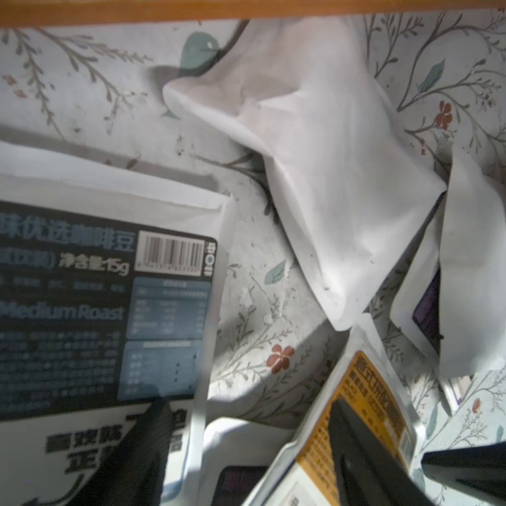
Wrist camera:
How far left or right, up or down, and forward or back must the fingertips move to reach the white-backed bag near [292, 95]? 1 inch to the right; 4 inches up; 2 inches forward
